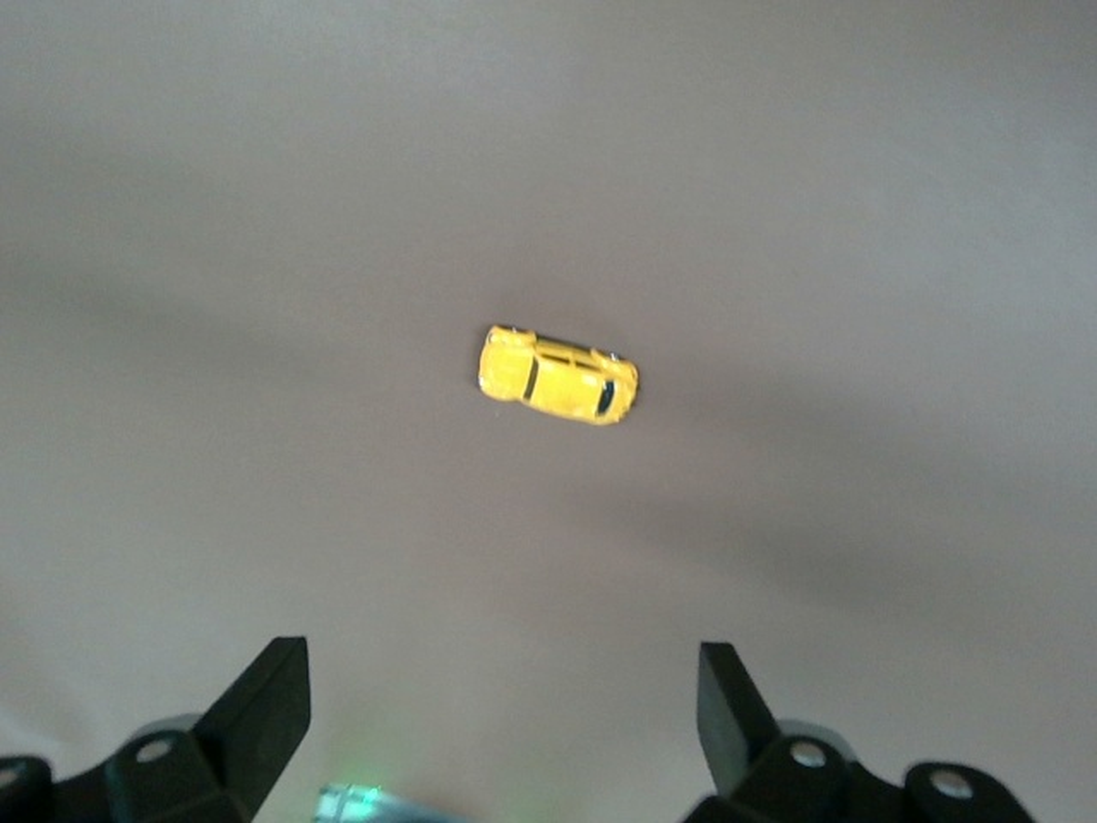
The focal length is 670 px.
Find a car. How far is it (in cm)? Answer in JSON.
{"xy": [557, 376], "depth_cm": 42.2}
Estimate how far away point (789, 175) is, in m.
0.405
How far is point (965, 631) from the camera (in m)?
0.507
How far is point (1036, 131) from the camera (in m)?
0.389
